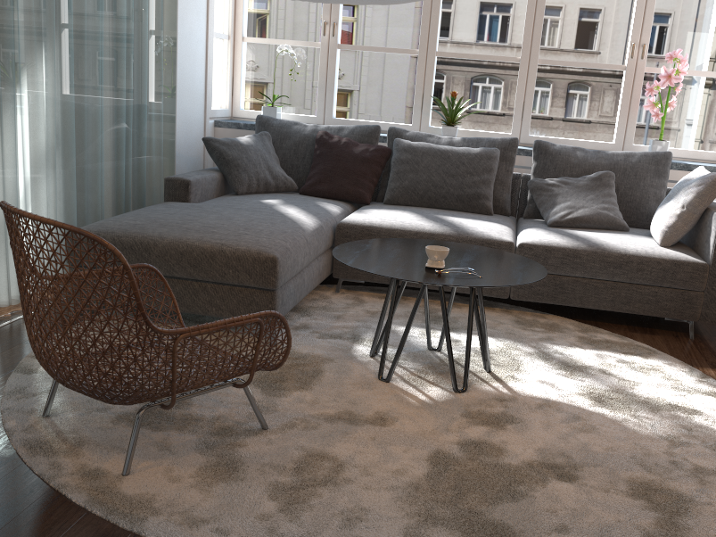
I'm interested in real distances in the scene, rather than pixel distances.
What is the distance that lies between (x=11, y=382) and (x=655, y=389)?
8.08 feet

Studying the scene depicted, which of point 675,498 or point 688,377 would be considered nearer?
point 675,498

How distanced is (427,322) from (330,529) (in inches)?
59.8

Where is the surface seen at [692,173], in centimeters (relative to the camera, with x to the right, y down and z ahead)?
(182, -52, 426)

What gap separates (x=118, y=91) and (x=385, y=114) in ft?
190

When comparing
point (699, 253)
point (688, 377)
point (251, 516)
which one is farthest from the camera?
point (699, 253)

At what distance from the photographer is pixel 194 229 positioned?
11.6ft

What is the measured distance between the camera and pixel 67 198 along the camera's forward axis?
3.79m

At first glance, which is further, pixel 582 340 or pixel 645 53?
pixel 645 53

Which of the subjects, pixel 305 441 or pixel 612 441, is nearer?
pixel 305 441

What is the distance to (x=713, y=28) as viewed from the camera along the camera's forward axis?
25061 millimetres

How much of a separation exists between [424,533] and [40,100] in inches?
102

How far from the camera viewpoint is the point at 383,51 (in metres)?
5.49

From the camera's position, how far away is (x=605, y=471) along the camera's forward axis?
2.42 meters

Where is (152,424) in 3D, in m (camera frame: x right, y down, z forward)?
(-0.66, 0.50, 2.53)

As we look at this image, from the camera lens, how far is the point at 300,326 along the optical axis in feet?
12.0

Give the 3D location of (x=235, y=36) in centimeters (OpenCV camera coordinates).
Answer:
(-86, -164, 566)

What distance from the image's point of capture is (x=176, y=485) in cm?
215

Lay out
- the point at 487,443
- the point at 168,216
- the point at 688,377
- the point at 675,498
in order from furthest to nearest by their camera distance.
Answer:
1. the point at 168,216
2. the point at 688,377
3. the point at 487,443
4. the point at 675,498

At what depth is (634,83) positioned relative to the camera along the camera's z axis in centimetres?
520

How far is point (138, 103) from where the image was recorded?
4391 mm

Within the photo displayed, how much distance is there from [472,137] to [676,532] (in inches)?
128

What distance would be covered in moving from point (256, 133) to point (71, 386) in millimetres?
3180
